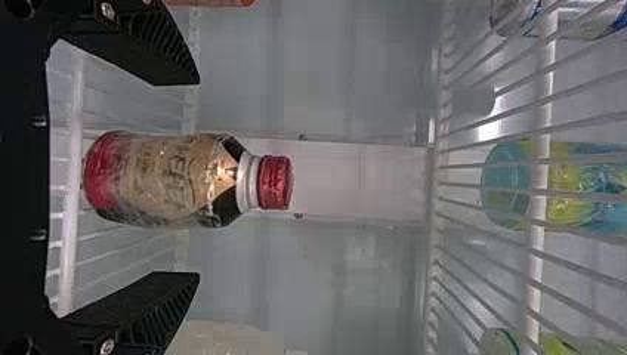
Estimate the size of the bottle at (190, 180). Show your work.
Real span ≈ 13.1 cm
Edge pixels: (83, 178), (291, 182)
Span in the image = sqrt((291 - 83)^2 + (182 - 178)^2) = 208 px
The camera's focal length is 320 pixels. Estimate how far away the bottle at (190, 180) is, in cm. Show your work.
Distance = focal length * real span / span in the image = 320 * 13.1 / 208 = 20.2 cm
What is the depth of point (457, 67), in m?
0.326
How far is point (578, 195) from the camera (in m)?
0.149
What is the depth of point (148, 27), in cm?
13.7
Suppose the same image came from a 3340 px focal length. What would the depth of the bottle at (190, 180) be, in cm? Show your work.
Distance = focal length * real span / span in the image = 3340 * 13.1 / 208 = 210.4 cm
